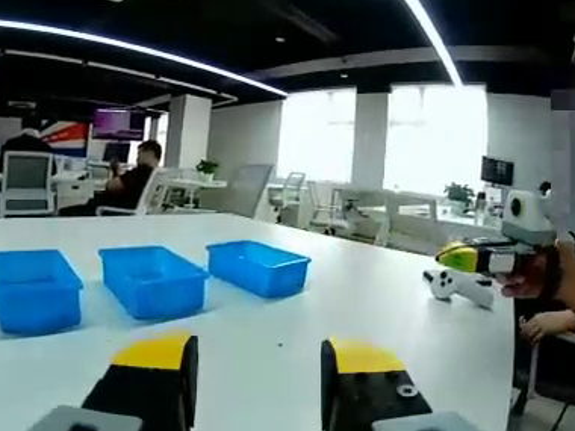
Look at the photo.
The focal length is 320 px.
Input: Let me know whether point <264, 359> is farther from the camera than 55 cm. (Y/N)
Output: N
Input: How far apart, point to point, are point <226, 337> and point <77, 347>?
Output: They're about 17.9 cm apart.
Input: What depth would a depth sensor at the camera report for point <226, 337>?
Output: I'd say 37.3 cm.
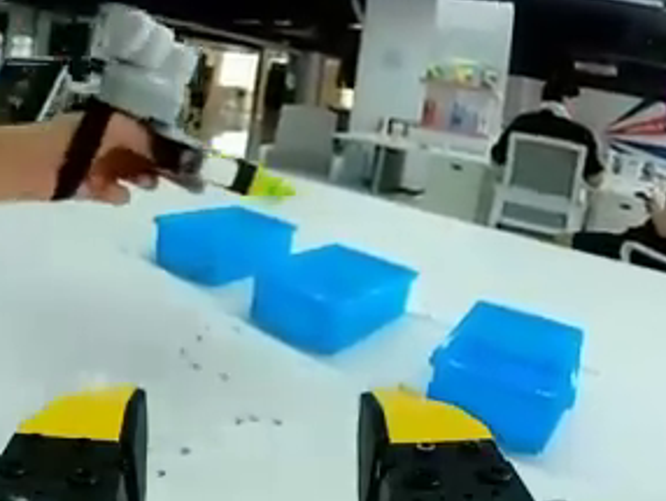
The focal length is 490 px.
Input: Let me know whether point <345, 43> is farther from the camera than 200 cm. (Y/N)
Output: Y
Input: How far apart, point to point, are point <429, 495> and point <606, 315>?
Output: They're about 71.8 cm apart.
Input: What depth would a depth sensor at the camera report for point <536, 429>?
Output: I'd say 34.3 cm.
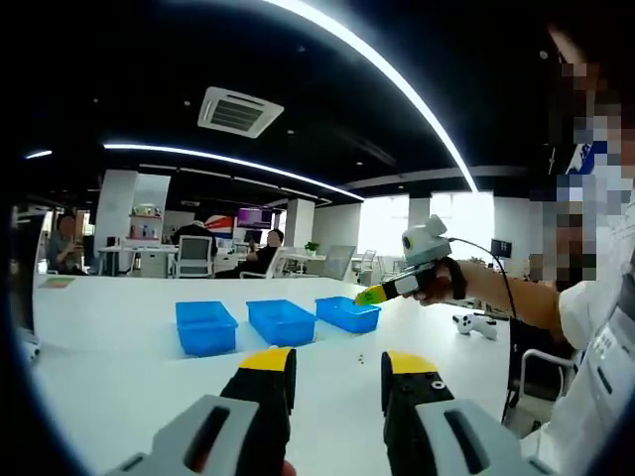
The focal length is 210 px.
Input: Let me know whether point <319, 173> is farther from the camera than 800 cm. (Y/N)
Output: N
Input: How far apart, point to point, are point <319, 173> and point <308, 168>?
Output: They're about 33.3 cm apart.
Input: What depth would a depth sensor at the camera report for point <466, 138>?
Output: I'd say 223.2 cm.
